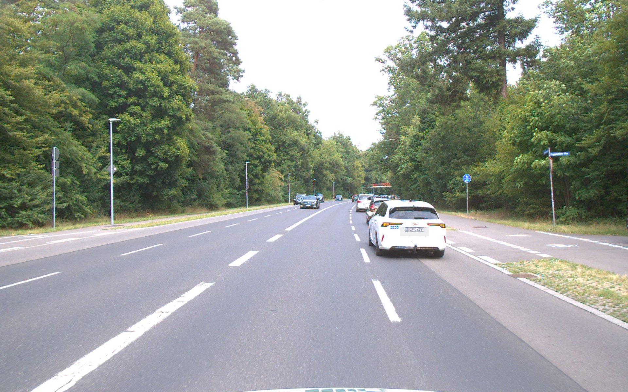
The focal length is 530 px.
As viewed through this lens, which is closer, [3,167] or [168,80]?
[3,167]

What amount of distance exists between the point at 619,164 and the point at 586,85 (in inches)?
158

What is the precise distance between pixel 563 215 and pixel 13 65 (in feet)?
88.5

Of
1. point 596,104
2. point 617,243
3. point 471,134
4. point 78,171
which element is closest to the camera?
point 617,243

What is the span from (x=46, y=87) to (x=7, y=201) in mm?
8118

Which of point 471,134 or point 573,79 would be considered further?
point 471,134

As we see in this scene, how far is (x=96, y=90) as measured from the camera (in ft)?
112

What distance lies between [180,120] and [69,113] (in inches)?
362

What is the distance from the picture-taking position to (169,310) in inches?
274

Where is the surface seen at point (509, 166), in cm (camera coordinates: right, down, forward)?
(1099, -147, 3055)

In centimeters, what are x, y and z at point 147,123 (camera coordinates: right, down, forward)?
(-1130, -432, 3465)

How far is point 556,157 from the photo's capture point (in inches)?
1146

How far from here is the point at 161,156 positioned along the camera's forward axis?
36.2 m

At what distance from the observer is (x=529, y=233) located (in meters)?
21.5

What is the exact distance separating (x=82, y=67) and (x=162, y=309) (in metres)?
28.9

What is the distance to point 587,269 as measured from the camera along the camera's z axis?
11183 millimetres

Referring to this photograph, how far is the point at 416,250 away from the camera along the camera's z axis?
12428 millimetres

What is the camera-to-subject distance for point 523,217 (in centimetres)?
3075

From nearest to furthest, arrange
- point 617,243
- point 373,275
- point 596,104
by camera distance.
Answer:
point 373,275 → point 617,243 → point 596,104

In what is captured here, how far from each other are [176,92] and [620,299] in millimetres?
32797

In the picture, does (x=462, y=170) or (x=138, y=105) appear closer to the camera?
(x=138, y=105)

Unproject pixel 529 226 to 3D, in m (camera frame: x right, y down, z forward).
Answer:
(9.91, 1.50, 24.91)

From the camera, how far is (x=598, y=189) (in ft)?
82.0
